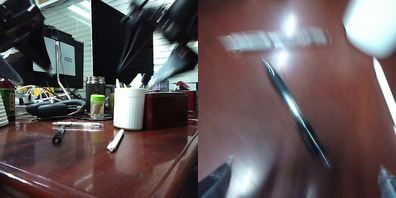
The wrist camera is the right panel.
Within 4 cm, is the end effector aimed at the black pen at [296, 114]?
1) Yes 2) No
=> 2
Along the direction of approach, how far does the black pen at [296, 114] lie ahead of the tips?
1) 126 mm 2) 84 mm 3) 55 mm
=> 1
